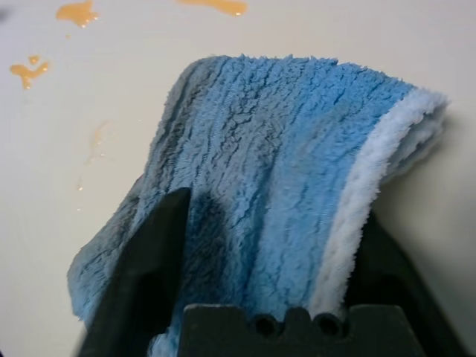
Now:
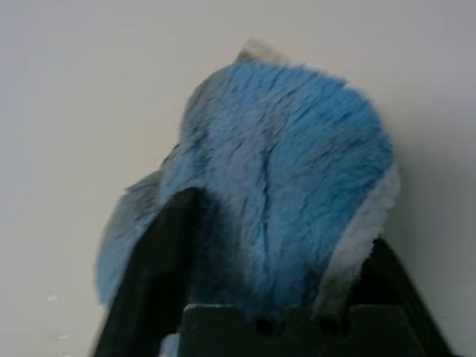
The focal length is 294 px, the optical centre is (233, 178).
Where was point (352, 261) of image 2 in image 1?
moved
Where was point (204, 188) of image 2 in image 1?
moved
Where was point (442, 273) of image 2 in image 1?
out of view
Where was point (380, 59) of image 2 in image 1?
out of view
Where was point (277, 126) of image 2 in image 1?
moved
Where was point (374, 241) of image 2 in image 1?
on the gripper
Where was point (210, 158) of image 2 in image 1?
moved
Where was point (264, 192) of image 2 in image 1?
moved
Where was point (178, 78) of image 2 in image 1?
out of view
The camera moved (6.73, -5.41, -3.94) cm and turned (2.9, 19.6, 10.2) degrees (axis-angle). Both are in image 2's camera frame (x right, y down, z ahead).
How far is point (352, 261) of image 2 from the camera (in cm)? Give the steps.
Match in image 1: it moved, so can't triangulate
Estimated depth ≈ 8.5 cm
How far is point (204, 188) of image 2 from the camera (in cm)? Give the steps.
Match in image 1: it moved, so can't triangulate
Estimated depth ≈ 11.5 cm
